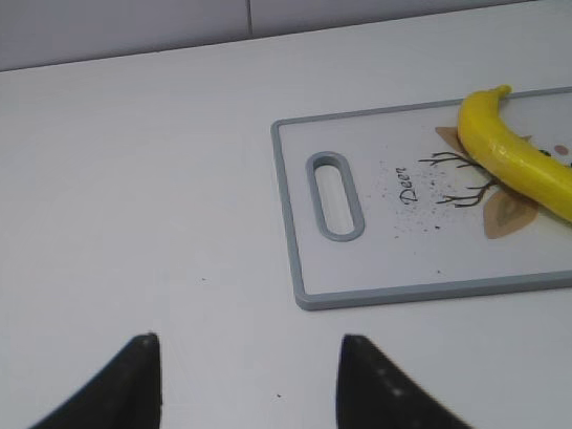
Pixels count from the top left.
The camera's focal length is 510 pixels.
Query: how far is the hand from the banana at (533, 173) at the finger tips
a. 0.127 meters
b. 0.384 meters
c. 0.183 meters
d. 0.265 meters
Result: b. 0.384 meters
